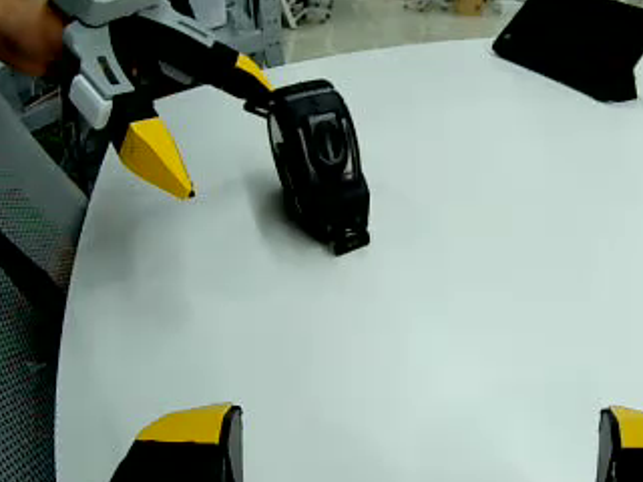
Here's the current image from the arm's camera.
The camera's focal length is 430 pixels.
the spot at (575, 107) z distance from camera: 15.4 in
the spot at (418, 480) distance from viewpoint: 6.0 in
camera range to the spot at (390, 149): 13.7 in
